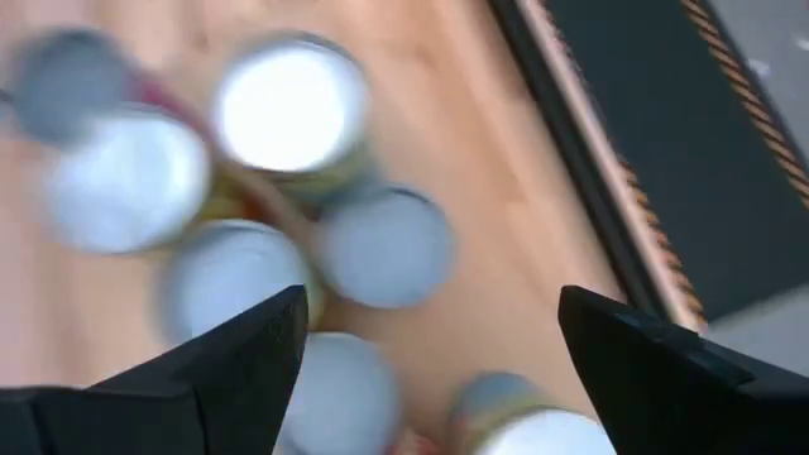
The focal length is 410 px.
From the wrist camera view, how far is the silver-topped can seen at (291, 96) from the fingertips in cm? Number only.
12
